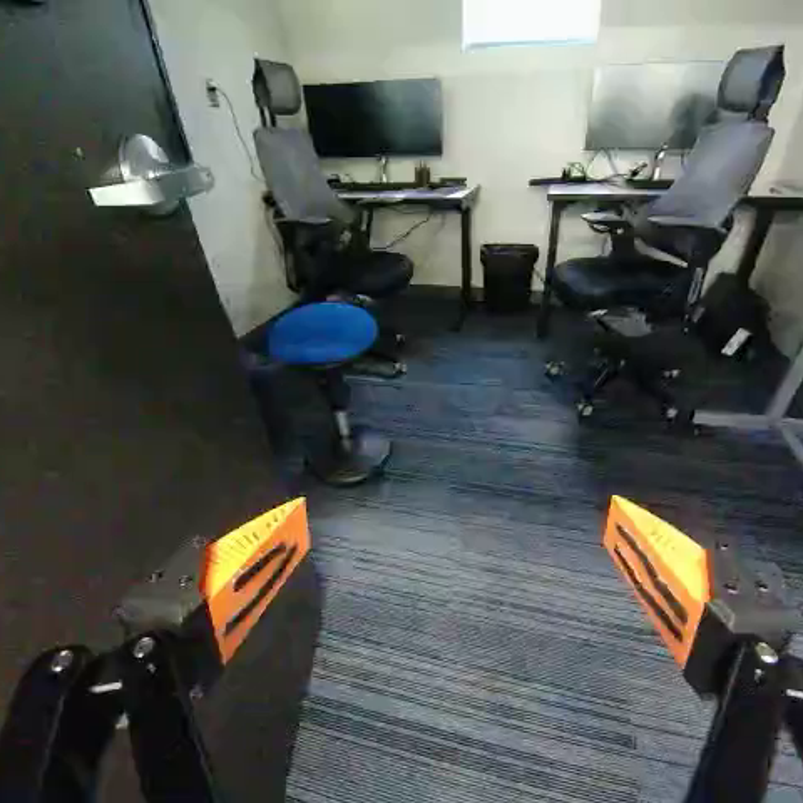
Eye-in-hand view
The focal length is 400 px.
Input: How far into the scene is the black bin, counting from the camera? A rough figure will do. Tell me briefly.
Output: 2.6 m, roughly.
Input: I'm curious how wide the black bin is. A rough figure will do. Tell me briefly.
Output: About 0.3 m, judging by the image.
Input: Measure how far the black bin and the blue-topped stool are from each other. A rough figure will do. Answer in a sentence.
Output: They're about 1.7 m apart.
